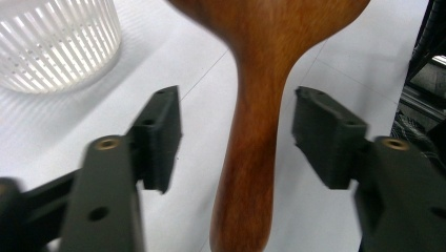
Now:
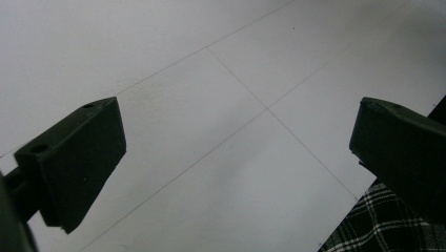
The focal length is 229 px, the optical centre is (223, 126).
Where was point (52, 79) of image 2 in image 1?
out of view
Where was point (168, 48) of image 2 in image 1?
out of view
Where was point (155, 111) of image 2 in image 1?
out of view
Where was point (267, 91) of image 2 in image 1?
out of view
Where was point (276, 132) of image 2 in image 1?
out of view
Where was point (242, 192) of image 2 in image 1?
out of view
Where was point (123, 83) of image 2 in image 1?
out of view
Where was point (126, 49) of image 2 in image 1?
out of view
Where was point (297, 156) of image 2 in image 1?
out of view
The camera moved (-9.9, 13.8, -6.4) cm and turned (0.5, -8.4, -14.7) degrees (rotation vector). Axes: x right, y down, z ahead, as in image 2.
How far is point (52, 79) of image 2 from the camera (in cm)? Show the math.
In image 1: out of view, so can't triangulate
Estimated depth ≈ 20.2 cm
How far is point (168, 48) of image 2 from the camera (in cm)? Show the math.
In image 1: out of view, so can't triangulate
Estimated depth ≈ 23.4 cm
